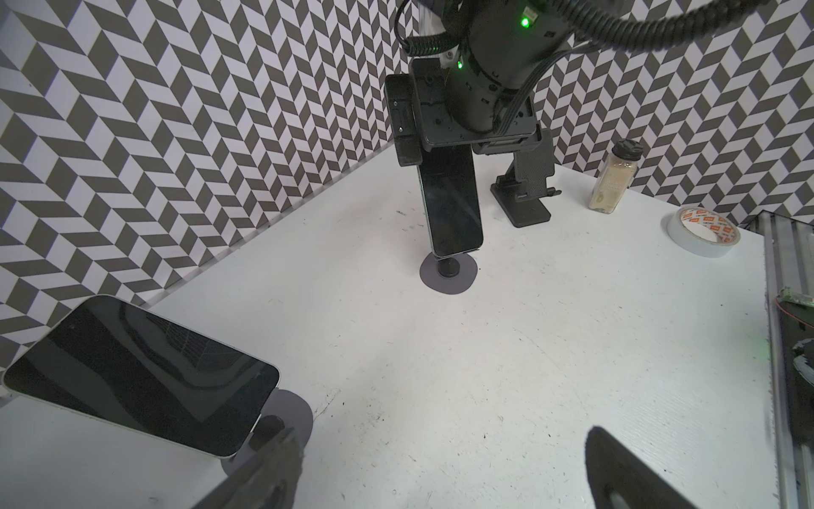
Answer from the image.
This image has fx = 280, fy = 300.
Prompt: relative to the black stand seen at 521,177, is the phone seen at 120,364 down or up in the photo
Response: Down.

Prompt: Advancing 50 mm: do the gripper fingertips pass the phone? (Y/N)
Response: N.

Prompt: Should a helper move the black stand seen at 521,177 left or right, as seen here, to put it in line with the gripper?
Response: Left.

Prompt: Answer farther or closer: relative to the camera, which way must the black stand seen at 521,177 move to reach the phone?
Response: Closer.

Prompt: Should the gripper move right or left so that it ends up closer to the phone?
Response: Left.

